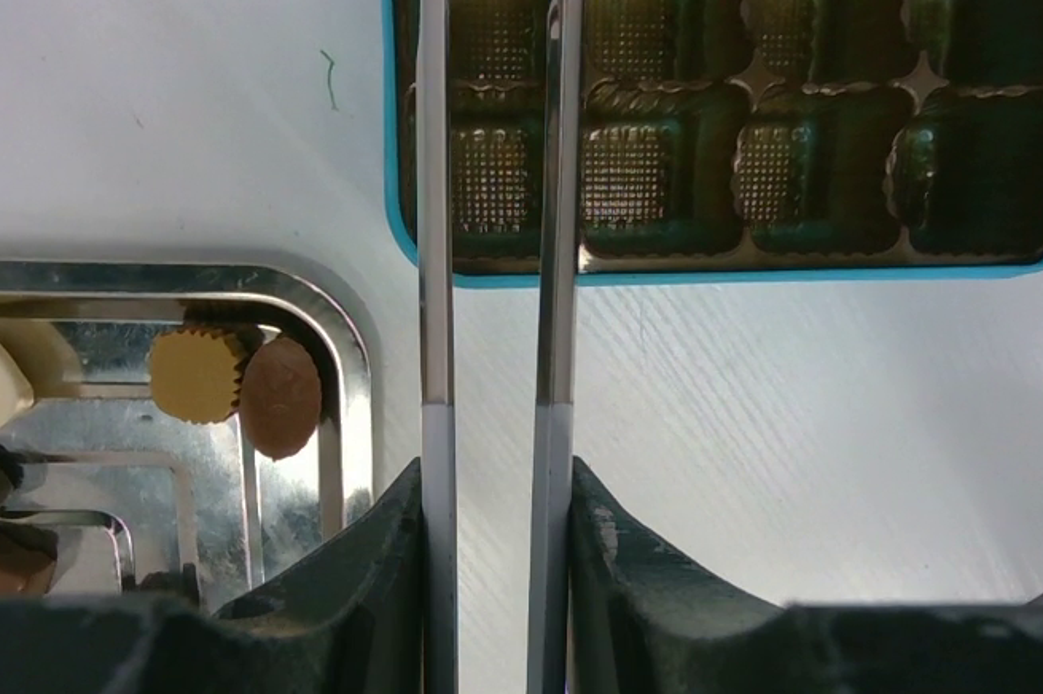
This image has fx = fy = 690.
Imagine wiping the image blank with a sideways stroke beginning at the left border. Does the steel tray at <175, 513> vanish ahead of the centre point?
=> Yes.
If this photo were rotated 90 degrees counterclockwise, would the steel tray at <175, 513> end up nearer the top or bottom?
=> Bottom.
